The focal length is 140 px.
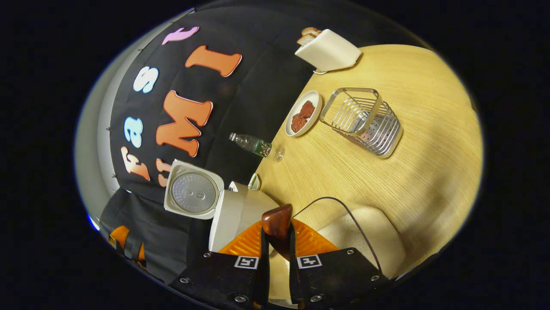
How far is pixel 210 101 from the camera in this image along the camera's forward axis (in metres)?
0.56

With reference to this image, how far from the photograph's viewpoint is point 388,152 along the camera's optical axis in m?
0.16

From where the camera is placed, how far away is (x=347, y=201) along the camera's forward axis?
211 millimetres

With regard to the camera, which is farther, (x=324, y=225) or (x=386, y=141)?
(x=324, y=225)

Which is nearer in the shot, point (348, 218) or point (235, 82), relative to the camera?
point (348, 218)

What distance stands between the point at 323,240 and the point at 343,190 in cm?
17.3

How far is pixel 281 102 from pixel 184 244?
1.17 metres

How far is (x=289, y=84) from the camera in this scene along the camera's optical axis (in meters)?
0.59

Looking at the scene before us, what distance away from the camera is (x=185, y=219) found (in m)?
0.80

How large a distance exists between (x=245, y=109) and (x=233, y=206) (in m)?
0.54

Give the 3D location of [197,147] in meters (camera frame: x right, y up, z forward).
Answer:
(-0.429, 0.062, 0.668)

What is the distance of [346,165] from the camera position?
248 millimetres

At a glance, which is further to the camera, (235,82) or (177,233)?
(177,233)

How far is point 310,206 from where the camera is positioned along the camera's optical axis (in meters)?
0.29

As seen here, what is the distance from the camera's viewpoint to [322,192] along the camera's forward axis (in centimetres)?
28.0

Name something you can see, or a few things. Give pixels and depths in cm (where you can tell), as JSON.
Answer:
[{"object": "plastic bottle", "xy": [253, 145], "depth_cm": 47.0}, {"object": "glossy brown wooden spoon", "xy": [277, 220], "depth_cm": 10.0}, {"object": "open cooker", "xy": [234, 215], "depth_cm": 24.2}, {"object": "white toaster", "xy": [328, 51]}, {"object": "thin black cable", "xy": [353, 218]}, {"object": "metal wire chopstick holder", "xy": [365, 120]}]

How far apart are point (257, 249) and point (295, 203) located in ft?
0.94

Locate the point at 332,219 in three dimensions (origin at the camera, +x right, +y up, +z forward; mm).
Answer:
(103, -129, 219)
